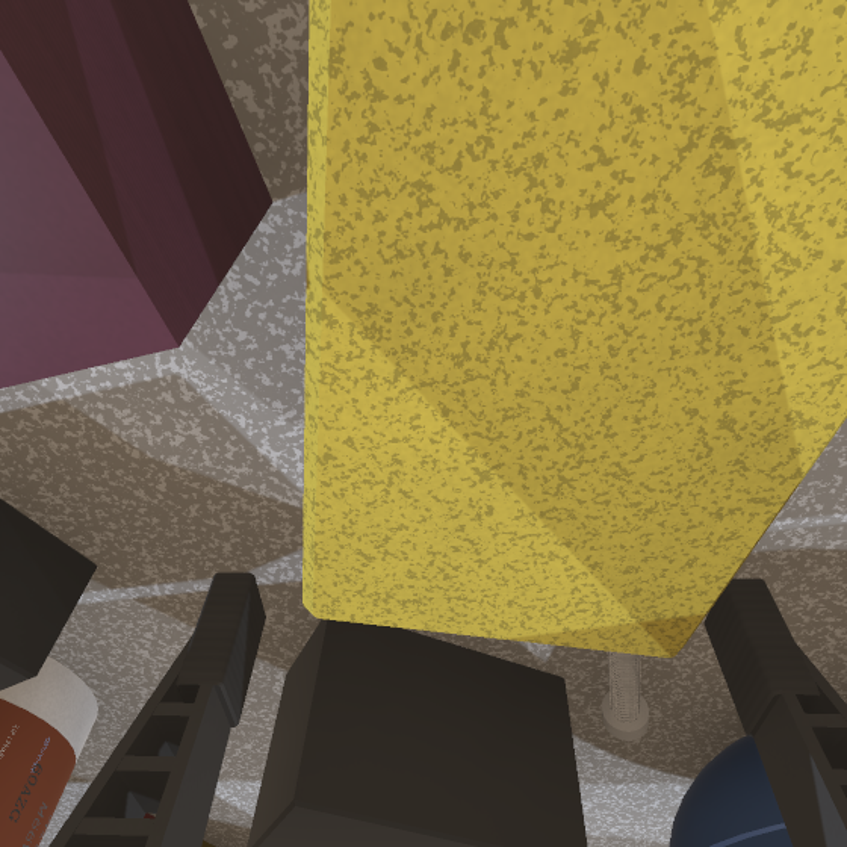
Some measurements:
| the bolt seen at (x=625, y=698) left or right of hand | right |
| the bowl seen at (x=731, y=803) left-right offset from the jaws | right: 6.5 cm |
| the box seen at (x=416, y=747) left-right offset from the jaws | left: 1.4 cm |
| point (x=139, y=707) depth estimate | 19.8 cm |
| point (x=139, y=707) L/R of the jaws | left |
